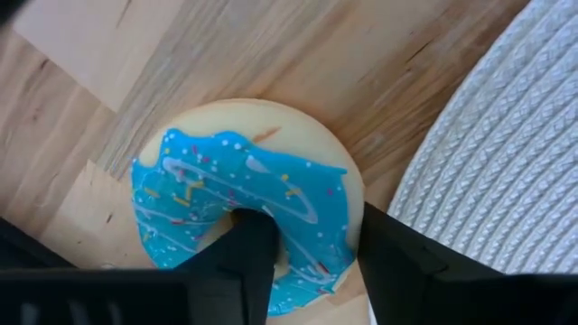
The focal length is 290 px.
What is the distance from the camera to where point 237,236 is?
0.075 metres

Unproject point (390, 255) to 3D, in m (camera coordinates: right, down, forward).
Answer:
(0.025, 0.023, 0.075)

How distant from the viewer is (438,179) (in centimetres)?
10.1

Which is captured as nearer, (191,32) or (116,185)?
(191,32)

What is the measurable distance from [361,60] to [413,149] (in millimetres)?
35

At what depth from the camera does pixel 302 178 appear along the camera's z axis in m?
0.080

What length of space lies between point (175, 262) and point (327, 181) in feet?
0.200

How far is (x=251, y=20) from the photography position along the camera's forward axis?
0.288 ft

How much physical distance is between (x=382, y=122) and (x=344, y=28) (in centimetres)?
3.2

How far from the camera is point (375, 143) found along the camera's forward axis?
10.1 cm

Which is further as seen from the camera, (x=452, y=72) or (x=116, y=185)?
(x=116, y=185)

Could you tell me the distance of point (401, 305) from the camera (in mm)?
70

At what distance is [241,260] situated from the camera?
0.207 feet

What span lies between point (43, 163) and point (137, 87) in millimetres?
65

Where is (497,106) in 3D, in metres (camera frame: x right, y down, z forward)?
(0.062, -0.018, 0.087)

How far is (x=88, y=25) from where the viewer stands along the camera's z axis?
9.5cm

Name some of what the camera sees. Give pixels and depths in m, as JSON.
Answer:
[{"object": "blue-iced donut", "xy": [240, 195], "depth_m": 0.084}, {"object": "white woven mat", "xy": [506, 154], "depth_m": 0.093}]

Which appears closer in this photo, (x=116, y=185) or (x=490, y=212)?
(x=490, y=212)
